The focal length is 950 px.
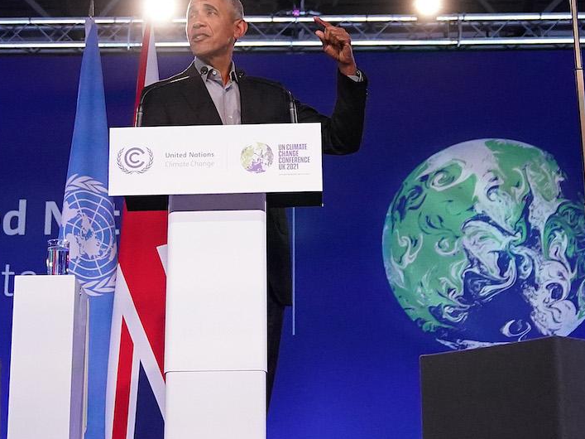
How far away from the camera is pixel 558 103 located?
5.29 m

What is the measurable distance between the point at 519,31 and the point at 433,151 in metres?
1.84

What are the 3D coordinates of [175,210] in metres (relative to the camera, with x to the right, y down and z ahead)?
(-0.27, -0.02, 2.22)

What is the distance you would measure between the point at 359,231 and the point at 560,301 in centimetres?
110

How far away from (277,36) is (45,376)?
3109 mm

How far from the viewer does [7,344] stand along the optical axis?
498 cm

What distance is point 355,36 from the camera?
5327 millimetres

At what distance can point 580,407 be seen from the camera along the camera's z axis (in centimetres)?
191

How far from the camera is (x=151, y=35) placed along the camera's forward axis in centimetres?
472

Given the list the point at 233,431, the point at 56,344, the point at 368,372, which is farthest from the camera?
the point at 368,372

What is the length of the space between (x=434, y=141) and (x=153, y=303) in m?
1.91

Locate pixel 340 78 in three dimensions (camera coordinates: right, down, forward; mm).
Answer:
(138, -407, 2756)

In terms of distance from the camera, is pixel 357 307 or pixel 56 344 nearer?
pixel 56 344

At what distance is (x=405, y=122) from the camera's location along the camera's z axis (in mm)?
5286

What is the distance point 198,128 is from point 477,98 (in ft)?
11.2

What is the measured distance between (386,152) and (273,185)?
3178 millimetres

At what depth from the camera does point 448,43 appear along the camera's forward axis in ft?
17.3

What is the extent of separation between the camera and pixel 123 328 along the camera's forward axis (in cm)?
417

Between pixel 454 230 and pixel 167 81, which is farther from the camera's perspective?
pixel 454 230

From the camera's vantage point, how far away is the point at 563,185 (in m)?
5.17

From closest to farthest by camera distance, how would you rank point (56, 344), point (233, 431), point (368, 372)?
point (233, 431) → point (56, 344) → point (368, 372)

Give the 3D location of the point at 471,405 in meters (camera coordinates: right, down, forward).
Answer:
(0.38, 0.40, 2.05)
